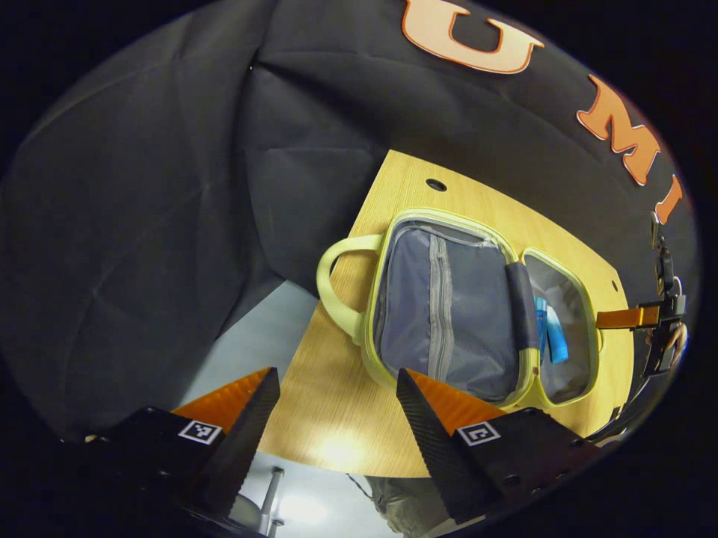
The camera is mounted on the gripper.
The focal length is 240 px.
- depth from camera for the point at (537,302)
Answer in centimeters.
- 33 centimeters
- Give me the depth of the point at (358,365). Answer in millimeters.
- 267 millimeters
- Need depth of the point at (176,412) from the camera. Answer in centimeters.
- 6 centimeters
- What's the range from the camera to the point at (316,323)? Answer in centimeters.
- 29 centimeters
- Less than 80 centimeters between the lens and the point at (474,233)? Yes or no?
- yes
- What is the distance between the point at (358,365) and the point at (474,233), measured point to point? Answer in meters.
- 0.31 meters
